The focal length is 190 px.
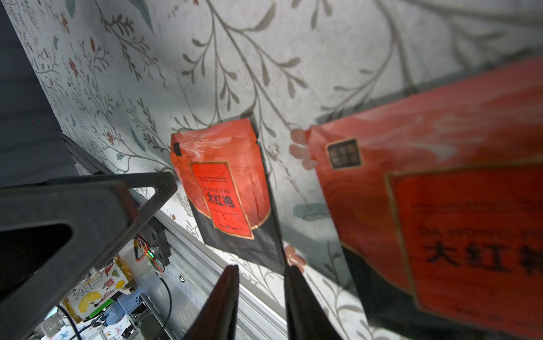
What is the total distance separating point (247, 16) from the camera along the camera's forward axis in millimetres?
72

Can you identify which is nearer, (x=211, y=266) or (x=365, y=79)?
(x=365, y=79)

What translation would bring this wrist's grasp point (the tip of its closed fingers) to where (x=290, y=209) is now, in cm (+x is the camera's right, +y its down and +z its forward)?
(1.3, -3.1, 0.0)

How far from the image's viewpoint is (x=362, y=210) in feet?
0.221

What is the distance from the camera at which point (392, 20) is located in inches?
1.93

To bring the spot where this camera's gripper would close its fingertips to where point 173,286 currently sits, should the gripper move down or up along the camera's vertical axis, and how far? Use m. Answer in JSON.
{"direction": "down", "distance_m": 0.124}

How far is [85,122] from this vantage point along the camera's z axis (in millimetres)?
266

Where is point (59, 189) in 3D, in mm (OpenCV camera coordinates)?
(-66, 7, 62)

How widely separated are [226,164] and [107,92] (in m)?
0.159

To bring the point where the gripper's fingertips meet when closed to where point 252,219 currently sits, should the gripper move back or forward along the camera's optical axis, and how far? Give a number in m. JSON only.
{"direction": "forward", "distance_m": 0.018}

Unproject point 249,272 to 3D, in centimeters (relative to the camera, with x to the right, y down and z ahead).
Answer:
(-1.0, 7.4, 14.3)

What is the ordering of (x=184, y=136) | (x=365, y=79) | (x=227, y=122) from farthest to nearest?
1. (x=184, y=136)
2. (x=227, y=122)
3. (x=365, y=79)

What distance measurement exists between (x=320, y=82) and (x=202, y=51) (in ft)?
0.197

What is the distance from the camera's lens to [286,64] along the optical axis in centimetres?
7.0

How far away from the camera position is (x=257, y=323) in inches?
6.70

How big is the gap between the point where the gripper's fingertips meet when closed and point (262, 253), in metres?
0.026

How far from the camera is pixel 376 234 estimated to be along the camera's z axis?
0.067 m

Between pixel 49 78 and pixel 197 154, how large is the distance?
359mm

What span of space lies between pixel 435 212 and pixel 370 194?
1.7 centimetres

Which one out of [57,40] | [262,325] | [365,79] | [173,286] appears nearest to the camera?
[365,79]

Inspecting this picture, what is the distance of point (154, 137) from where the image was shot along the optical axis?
15.5 centimetres

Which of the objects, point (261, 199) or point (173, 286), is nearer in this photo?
point (261, 199)

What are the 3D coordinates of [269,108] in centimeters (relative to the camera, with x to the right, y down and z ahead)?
(0.3, -2.3, 8.1)

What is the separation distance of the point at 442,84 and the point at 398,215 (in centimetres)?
3.6

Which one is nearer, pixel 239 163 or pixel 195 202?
pixel 239 163

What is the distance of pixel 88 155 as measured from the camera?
33.1 cm

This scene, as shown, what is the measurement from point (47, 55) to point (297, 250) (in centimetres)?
39.2
